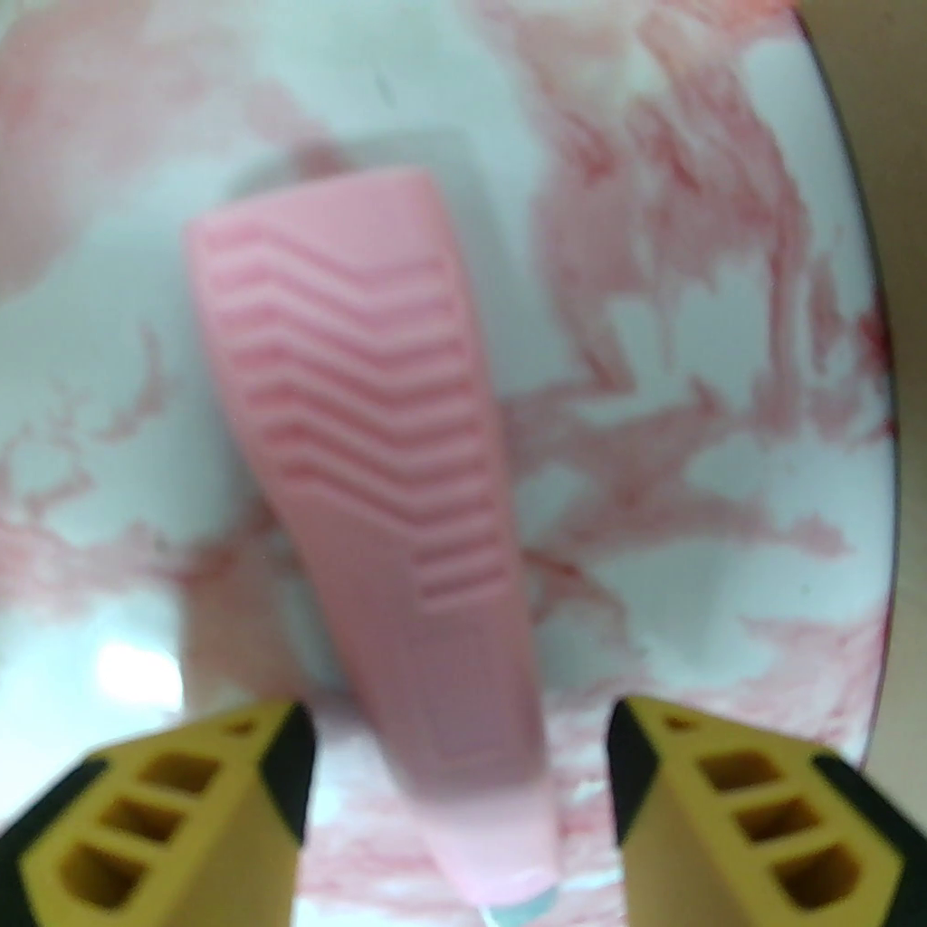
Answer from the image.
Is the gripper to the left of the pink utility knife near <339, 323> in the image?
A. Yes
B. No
B. No
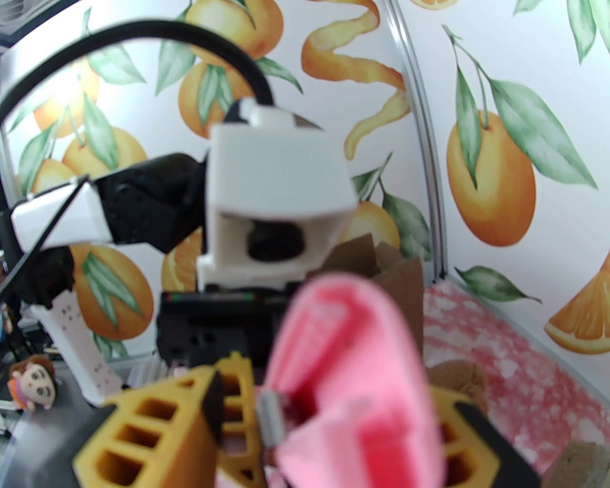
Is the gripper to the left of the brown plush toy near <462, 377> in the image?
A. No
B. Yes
B. Yes
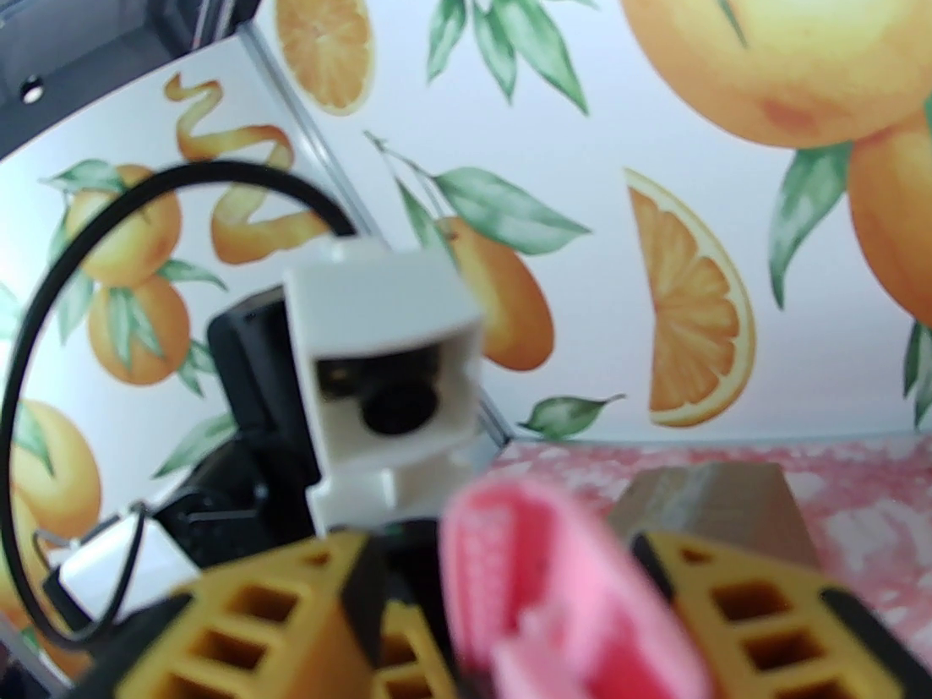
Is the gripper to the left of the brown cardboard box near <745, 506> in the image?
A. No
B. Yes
B. Yes
